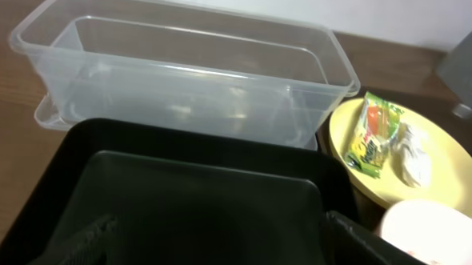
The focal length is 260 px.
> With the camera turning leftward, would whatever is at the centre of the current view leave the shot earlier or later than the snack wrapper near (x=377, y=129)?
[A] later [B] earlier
A
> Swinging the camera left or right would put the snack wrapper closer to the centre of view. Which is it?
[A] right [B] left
A
